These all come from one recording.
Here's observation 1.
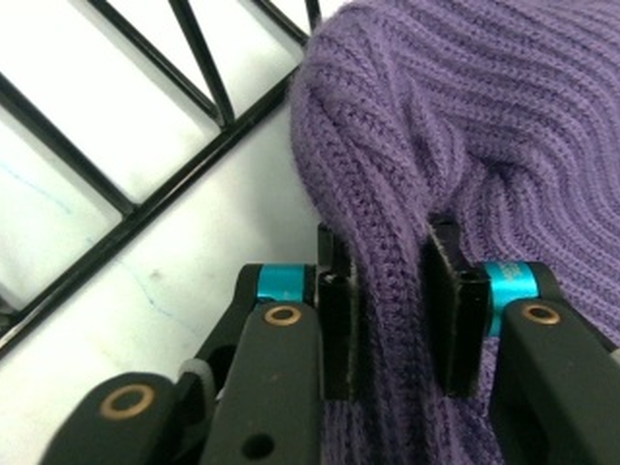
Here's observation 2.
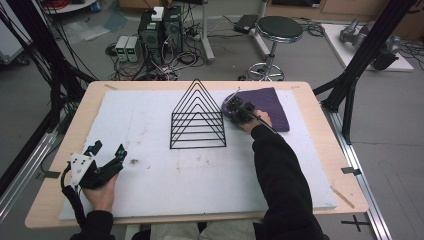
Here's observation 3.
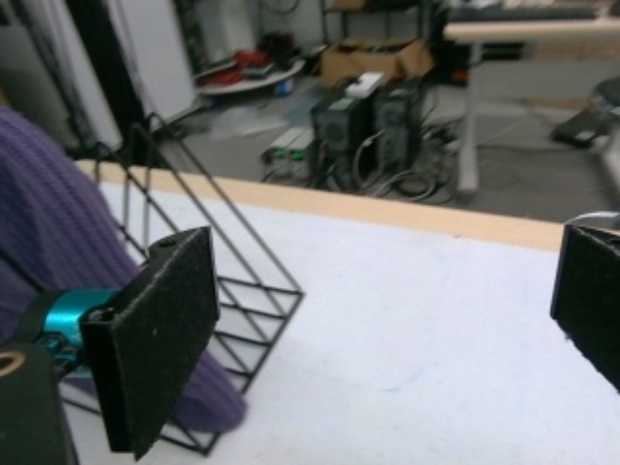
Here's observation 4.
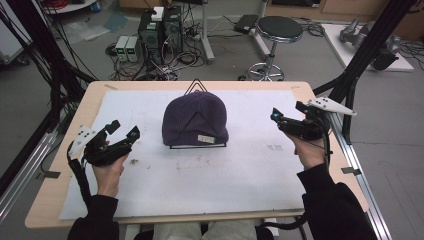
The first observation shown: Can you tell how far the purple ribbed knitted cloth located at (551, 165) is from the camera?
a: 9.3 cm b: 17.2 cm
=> a: 9.3 cm
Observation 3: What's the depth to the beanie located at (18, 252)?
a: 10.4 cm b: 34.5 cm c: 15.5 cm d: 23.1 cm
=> d: 23.1 cm
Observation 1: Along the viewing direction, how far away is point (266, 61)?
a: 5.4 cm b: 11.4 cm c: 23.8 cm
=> b: 11.4 cm
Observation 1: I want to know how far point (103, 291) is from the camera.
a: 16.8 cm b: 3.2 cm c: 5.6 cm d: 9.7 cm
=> d: 9.7 cm
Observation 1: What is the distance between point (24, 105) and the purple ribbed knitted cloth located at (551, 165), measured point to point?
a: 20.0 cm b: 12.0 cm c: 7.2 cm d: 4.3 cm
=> b: 12.0 cm
